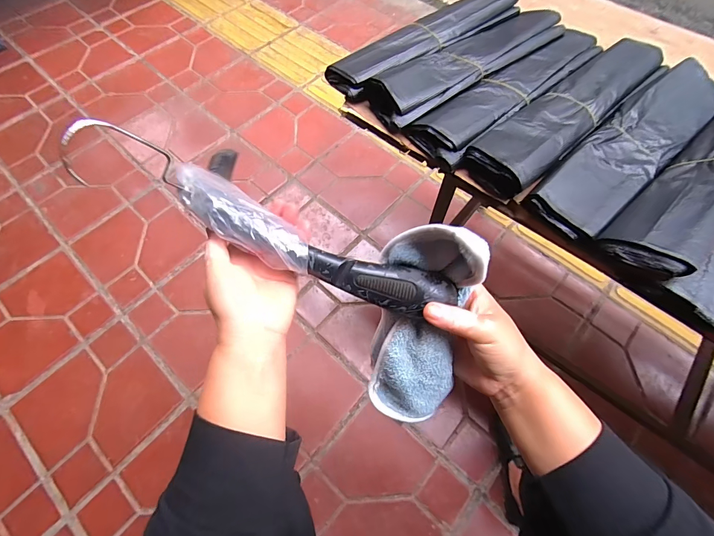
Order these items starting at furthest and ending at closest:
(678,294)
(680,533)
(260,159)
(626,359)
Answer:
(260,159), (626,359), (678,294), (680,533)

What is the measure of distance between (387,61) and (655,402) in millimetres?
1006

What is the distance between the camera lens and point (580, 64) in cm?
50.0

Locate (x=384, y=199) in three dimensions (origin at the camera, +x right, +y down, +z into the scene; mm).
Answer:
(89, -222, 1110)

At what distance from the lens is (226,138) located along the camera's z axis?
1.204 meters

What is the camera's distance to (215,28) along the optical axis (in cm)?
152.0

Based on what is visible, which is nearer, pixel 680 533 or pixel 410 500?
pixel 680 533

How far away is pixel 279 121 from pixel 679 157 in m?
1.146

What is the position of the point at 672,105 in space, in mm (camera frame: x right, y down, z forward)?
(411, -212, 443)

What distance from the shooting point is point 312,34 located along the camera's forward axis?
1492 mm

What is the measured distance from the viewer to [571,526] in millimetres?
289

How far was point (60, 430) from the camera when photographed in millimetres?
805

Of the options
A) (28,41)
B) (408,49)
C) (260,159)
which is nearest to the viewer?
(408,49)

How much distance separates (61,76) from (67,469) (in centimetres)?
146.5

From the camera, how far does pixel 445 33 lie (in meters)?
0.538

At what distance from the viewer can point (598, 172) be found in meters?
0.408

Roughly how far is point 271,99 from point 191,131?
1.035ft

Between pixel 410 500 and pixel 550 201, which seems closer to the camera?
pixel 550 201

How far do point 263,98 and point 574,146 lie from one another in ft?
3.881

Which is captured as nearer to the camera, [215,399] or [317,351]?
[215,399]

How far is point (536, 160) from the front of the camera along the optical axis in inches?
15.94

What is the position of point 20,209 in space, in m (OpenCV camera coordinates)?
(-1.058, -0.186, 1.095)

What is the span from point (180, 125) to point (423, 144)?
1.129m
